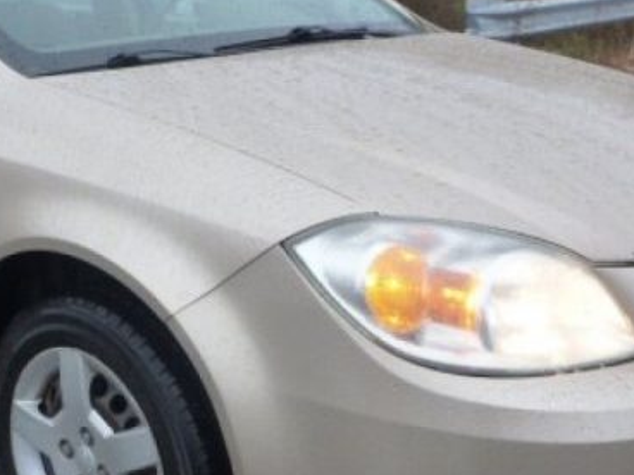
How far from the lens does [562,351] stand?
232 cm

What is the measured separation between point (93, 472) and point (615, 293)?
1.14 meters

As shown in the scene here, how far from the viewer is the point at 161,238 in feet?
8.19

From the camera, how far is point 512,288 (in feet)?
7.66

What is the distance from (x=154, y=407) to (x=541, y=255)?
80 centimetres

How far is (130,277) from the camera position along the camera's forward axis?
98.4 inches

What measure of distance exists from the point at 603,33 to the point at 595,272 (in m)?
9.71

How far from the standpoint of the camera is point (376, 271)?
2.33m

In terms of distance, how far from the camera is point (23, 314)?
111 inches

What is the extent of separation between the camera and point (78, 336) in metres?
2.65

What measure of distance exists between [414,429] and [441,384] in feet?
0.30

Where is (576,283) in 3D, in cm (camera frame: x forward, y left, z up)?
(237, -46, -8)

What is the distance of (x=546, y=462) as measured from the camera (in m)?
2.24

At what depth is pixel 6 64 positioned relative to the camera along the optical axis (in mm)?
2928

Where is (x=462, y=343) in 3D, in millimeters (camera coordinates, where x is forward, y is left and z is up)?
(2300, -254, -186)

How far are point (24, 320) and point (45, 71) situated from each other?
0.59 meters

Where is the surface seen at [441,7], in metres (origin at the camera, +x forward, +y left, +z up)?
(9.62, -0.91, 1.68)
